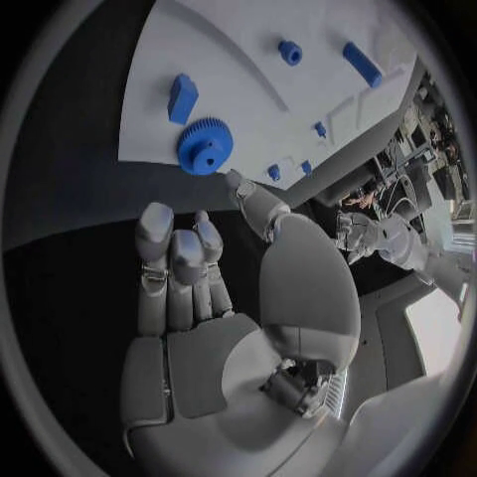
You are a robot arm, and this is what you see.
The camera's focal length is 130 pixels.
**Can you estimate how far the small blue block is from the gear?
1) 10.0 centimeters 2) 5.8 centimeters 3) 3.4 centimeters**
2

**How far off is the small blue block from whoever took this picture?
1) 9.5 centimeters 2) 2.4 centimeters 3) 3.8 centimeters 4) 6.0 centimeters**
4

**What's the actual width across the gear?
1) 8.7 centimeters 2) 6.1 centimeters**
2

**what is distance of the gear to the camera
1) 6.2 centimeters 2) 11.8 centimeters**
2

